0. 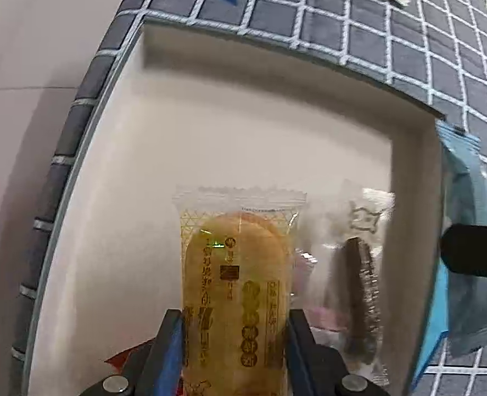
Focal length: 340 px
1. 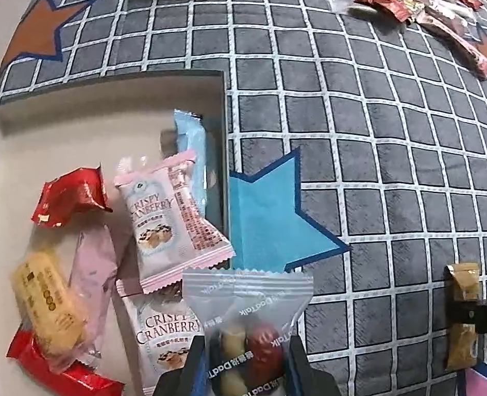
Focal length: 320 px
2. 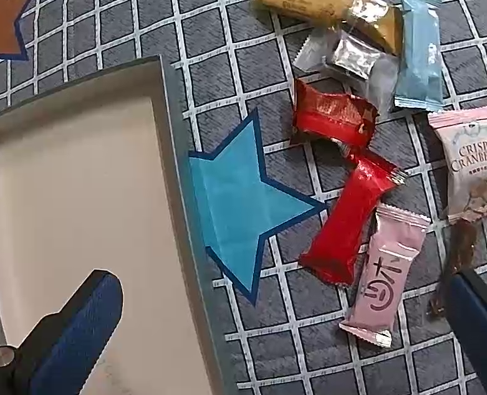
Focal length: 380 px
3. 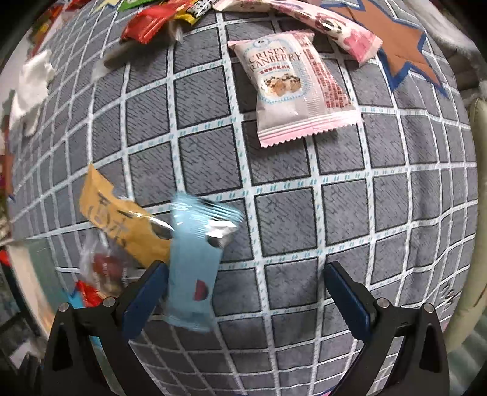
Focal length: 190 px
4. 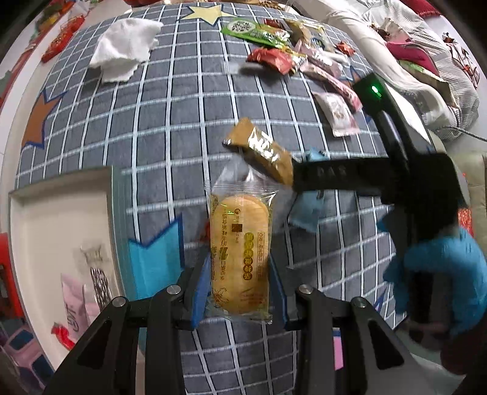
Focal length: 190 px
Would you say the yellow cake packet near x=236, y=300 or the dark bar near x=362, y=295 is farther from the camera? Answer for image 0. the dark bar
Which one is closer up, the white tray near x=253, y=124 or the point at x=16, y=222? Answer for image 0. the white tray near x=253, y=124
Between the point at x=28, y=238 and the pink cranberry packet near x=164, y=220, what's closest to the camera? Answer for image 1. the pink cranberry packet near x=164, y=220
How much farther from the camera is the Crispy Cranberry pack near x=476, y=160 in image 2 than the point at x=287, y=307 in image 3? 12.3 centimetres
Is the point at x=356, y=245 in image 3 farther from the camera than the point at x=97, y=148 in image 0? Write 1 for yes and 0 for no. 0
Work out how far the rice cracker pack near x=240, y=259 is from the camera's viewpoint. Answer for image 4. 10.9 centimetres
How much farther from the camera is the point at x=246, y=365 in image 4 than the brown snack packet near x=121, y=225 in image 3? 7.5 centimetres
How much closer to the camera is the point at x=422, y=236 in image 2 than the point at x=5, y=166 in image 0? 53.6 centimetres
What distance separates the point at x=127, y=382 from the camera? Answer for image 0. 7.1 centimetres
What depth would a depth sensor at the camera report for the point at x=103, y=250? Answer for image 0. 19.0 centimetres
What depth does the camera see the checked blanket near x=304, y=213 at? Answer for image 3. 10.2 centimetres
